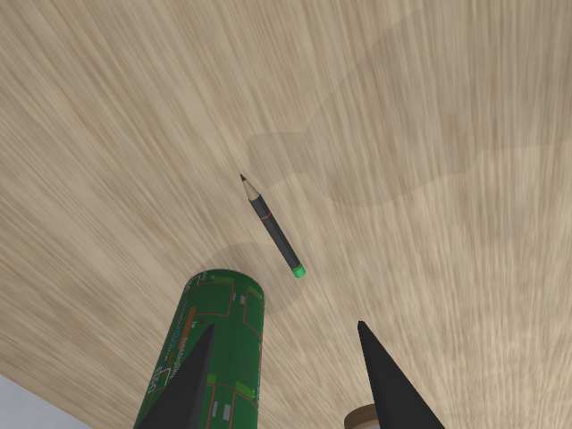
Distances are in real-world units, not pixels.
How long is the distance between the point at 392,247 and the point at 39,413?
27.24 inches

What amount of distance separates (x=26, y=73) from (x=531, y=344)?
44.6 centimetres

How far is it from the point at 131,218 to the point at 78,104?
7.6cm

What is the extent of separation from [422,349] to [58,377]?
37.6 centimetres

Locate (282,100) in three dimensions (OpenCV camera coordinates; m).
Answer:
(-0.002, -0.063, 0.163)

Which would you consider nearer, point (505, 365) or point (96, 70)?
point (96, 70)

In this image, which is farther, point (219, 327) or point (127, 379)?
point (127, 379)

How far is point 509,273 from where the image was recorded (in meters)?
0.237

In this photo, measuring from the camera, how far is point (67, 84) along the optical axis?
0.515ft

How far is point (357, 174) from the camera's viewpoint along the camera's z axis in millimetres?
188

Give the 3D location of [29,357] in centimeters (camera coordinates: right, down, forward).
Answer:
(-25.2, 14.1, 29.2)

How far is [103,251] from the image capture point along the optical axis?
219mm

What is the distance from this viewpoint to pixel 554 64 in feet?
0.508

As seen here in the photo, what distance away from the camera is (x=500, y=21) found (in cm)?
14.4

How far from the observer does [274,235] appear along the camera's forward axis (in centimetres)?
20.3

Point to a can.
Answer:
(231, 349)

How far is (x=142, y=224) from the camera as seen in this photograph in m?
0.207

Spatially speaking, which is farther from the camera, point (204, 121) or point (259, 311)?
point (259, 311)

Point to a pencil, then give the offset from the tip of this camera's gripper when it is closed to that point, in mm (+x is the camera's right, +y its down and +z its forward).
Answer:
(273, 229), offset (-8, -38, 71)
